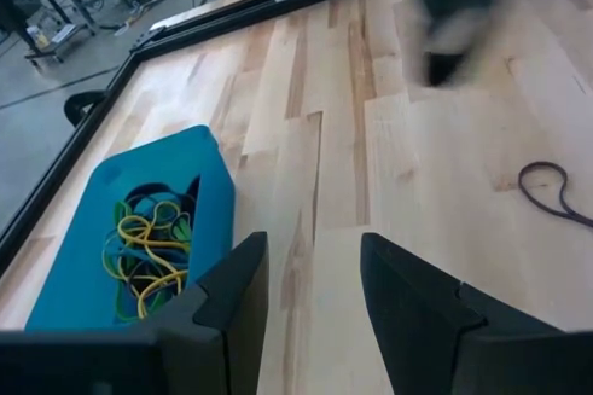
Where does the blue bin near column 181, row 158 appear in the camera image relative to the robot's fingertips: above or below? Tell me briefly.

The blue bin near column 181, row 158 appears above the robot's fingertips in the camera image.

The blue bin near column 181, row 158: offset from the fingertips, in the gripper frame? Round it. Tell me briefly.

Move 10 centimeters left, 5 centimeters down and 26 centimeters forward.

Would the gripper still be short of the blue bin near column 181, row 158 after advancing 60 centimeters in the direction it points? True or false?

False

